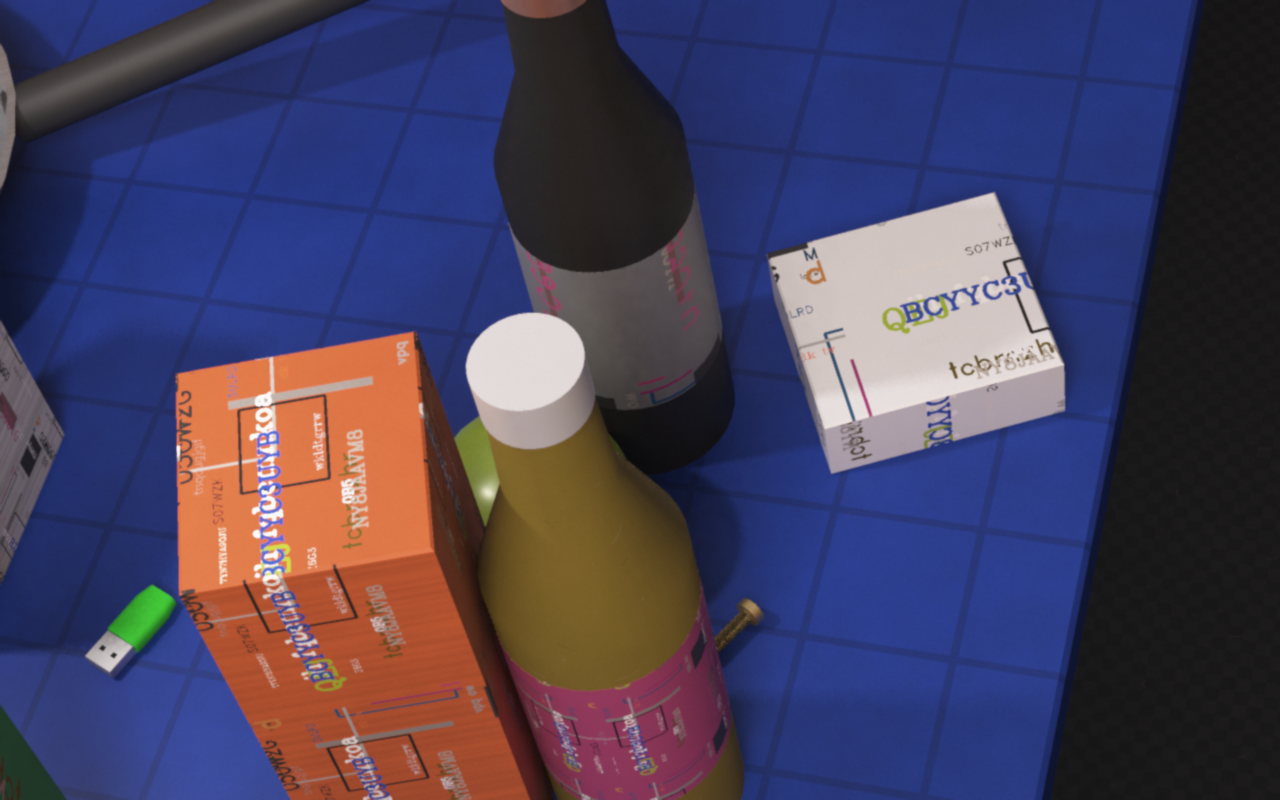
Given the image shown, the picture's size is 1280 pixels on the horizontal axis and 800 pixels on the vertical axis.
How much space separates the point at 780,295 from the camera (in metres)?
0.93

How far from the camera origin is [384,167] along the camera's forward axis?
1.02m

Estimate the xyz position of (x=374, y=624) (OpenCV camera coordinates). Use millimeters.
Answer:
(-69, 59, 706)

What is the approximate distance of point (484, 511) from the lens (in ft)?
2.81

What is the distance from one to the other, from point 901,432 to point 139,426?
0.28m

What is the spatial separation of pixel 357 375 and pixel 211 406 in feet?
0.13

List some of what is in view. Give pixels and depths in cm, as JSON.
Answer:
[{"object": "box", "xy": [916, 332], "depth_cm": 91.0}]

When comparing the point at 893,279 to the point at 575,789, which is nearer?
the point at 575,789

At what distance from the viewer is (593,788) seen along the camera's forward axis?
802 mm

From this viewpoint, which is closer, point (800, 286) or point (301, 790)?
point (301, 790)

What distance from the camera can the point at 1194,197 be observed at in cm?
212.3

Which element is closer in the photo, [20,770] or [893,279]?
[20,770]

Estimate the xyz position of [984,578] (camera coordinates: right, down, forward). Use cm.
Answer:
(11.3, 5.9, 88.5)

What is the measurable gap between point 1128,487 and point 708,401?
1.12 m

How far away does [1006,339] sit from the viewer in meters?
0.90

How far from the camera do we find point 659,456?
91.8 cm

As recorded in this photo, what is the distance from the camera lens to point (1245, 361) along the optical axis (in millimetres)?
2029

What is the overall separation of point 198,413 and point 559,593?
0.351ft
